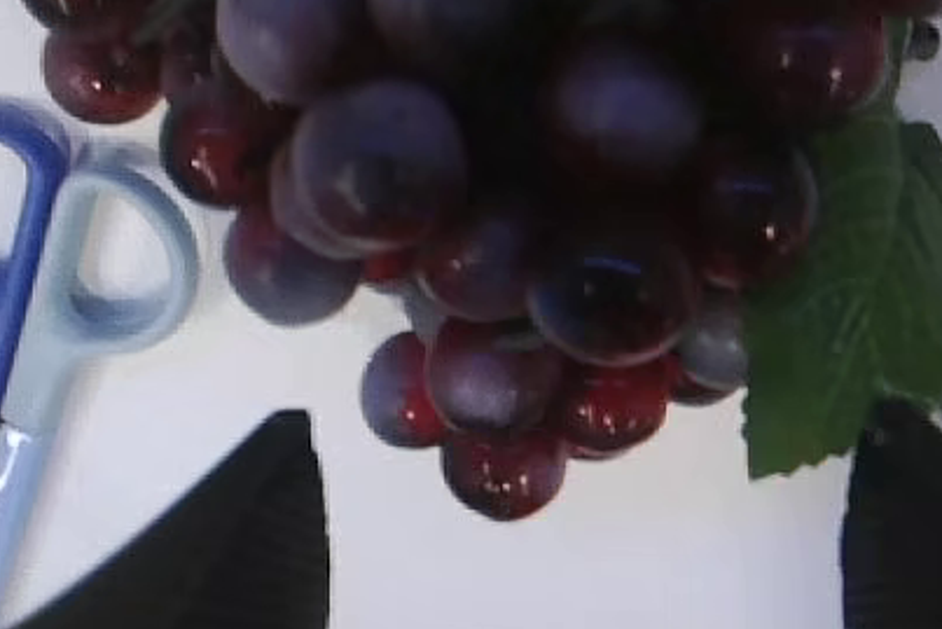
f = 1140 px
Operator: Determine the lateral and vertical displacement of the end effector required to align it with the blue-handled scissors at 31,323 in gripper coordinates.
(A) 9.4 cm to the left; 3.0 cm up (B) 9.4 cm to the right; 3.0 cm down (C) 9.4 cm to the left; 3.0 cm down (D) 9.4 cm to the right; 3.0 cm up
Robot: (C)
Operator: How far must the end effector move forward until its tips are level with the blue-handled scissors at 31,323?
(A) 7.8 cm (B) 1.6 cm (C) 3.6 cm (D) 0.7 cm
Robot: (A)
